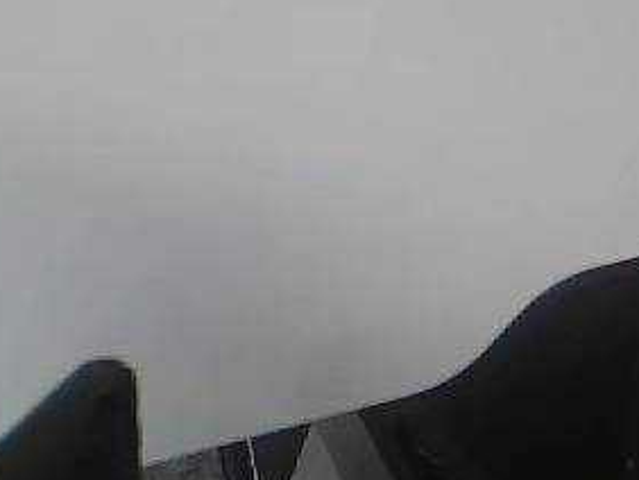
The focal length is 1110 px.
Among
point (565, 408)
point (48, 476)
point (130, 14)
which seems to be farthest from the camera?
point (565, 408)

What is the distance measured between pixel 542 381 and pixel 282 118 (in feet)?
1.558

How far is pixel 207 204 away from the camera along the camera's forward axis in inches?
13.03

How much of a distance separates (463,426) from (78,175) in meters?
0.473

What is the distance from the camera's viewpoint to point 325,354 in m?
0.341

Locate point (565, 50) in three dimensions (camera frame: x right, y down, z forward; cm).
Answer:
(7.6, -5.9, 34.0)

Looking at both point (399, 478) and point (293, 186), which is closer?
point (293, 186)

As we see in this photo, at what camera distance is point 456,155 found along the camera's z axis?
1.114 ft

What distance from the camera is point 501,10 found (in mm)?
336

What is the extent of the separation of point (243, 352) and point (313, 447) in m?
0.616

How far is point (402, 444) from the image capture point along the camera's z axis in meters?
0.814

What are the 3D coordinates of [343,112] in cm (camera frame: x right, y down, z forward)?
(0.7, -3.9, 33.3)

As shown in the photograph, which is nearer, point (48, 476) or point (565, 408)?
point (48, 476)

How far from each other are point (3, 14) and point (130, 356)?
0.345ft

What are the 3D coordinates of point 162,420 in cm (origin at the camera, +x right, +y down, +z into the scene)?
(-4.6, 5.3, 33.7)

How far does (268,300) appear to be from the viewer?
33.7 cm

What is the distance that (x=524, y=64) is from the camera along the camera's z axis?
339 millimetres

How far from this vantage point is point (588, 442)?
0.713m

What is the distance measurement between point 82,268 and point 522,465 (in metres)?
0.449

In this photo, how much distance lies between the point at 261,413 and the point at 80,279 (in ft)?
0.219

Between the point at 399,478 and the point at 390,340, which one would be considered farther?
the point at 399,478

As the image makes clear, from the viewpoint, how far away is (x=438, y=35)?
0.334m

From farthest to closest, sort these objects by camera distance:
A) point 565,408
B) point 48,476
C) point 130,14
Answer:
point 565,408, point 130,14, point 48,476
